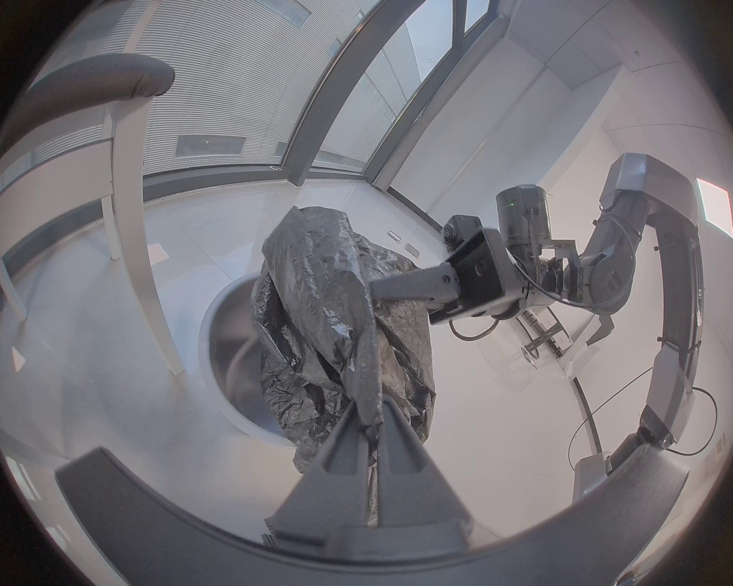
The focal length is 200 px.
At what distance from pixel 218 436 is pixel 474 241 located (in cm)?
45.7

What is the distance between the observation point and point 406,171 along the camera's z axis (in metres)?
2.204

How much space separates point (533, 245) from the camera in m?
0.164

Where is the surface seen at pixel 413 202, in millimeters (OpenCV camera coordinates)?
(601, -1205, 2387)

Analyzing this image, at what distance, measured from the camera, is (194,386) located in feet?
0.887

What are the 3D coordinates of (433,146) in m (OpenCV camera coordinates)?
(0.793, -1.798, 1.964)

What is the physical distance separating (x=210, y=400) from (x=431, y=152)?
2.809 metres

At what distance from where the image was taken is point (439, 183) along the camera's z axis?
218.7 centimetres

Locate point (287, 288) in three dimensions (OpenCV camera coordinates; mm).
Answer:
(-44, -4, 105)

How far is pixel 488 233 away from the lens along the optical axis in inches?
4.86

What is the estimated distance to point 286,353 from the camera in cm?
10.9

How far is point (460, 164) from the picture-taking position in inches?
78.66

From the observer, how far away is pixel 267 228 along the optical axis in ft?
2.248

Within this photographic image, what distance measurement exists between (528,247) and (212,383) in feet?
1.103

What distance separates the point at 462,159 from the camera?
77.30 inches
